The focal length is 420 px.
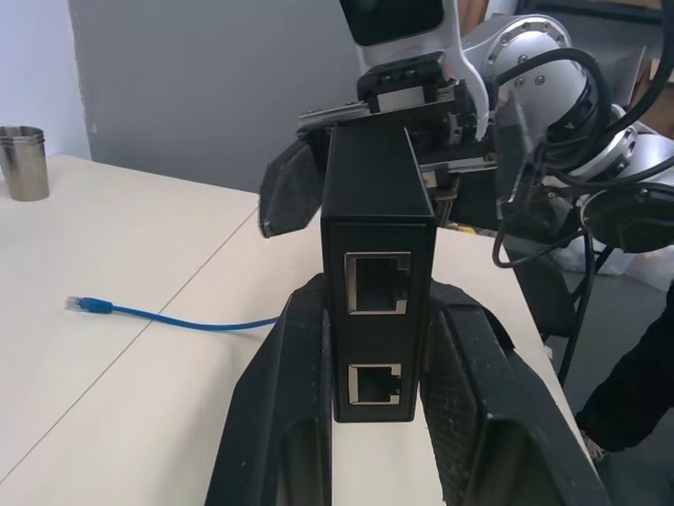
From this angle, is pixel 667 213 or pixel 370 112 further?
pixel 667 213

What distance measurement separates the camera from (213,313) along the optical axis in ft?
1.404

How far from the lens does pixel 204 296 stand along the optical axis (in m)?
0.450

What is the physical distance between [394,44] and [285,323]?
6.31 inches

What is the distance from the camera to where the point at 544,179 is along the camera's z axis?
291 millimetres

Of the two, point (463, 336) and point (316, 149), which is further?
point (316, 149)

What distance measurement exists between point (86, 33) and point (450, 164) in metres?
0.899

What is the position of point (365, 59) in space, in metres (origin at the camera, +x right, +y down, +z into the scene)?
(0.014, -0.092, 0.195)

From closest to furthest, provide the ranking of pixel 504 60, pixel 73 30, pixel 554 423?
1. pixel 554 423
2. pixel 504 60
3. pixel 73 30

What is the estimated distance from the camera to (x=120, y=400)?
32.2 cm

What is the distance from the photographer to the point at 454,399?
67 mm

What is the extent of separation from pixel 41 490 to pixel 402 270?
1.005 feet

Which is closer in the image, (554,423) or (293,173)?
(554,423)

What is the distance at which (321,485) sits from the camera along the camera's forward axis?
6.4cm

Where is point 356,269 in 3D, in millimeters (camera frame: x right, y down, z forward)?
(4, 3, 77)

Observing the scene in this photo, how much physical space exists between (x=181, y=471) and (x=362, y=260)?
10.82 inches

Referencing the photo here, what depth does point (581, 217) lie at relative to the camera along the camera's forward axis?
11.98 inches

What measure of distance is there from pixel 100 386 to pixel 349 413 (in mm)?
315

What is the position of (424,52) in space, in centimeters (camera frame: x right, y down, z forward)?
(4.0, -9.3, 18.9)

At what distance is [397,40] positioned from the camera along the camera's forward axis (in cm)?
18.6

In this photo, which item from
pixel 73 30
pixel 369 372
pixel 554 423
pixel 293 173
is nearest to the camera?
pixel 554 423

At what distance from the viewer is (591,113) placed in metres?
0.247

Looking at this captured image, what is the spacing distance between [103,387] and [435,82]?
1.087ft
